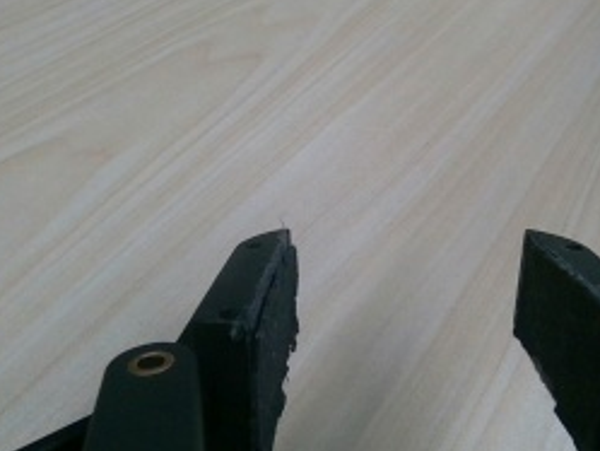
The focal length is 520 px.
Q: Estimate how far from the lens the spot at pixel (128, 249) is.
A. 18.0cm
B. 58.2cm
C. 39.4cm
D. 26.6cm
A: A. 18.0cm
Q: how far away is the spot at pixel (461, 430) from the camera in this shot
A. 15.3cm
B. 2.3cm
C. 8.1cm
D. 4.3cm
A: A. 15.3cm
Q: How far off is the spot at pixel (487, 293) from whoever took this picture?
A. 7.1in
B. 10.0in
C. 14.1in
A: A. 7.1in
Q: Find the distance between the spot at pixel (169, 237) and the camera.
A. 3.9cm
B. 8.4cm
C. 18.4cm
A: C. 18.4cm
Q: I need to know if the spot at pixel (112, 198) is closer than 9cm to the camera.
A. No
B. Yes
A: A. No
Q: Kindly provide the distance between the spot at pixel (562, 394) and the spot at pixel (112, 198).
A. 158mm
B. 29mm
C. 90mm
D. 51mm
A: A. 158mm
